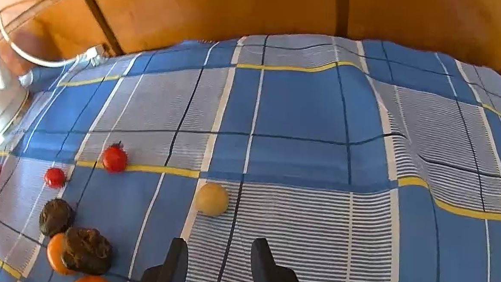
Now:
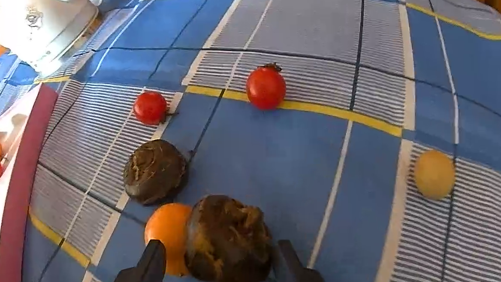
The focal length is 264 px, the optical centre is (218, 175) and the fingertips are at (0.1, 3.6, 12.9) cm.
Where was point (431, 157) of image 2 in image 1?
[205, 189]
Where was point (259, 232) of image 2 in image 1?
[100, 243]
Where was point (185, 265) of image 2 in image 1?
[65, 265]
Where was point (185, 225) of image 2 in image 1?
[62, 243]
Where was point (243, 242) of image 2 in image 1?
[84, 248]
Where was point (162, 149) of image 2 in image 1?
[57, 203]
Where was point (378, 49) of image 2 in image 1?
[198, 113]
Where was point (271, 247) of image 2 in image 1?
[111, 252]
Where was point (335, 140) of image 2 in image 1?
[152, 187]
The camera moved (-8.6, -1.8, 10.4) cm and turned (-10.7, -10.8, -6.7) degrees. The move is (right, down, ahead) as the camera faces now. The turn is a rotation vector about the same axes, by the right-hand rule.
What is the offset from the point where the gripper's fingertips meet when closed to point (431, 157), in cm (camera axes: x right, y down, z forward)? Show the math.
Match in image 1: (205, 189)
Lens distortion: too large to triangulate
Estimated depth ≈ 11.0 cm
Right of the camera ≈ 11.7 cm
Down from the camera ≈ -1.0 cm
From the fingertips = (right, down, depth) - fingertips = (11.7, -1.0, 11.0) - (0.1, 3.6, 12.9) = (11.6, -4.6, -1.9) cm
Between the fingers? no
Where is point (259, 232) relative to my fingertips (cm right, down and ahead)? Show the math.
Match in image 1: (100, 243)
Lens distortion: too large to triangulate
Estimated depth ≈ 11.7 cm
Right of the camera = (x - centre x) × depth / focal length = (259 - 218) × 11.7 / 264 = 1.8 cm
Down from the camera = (y - centre y) × depth / focal length = (232 - 175) × 11.7 / 264 = 2.5 cm
From the fingertips = (right, down, depth) - fingertips = (1.8, 2.5, 11.7) - (0.1, 3.6, 12.9) = (1.7, -1.1, -1.2) cm
Between the fingers? maybe
